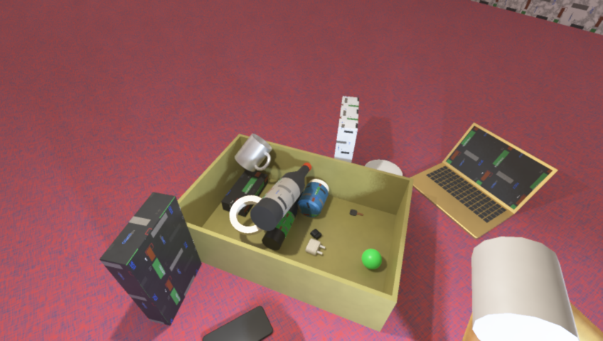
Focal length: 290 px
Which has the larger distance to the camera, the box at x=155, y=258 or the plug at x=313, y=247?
The plug, it's more distant.
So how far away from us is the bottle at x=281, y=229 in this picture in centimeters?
88.0 cm.
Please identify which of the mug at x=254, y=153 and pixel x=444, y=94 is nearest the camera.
The mug at x=254, y=153 is closer to the camera.
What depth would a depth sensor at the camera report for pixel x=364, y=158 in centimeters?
Looks like 122.7 cm.
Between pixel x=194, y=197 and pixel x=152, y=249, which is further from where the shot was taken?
The farther one is pixel x=194, y=197.
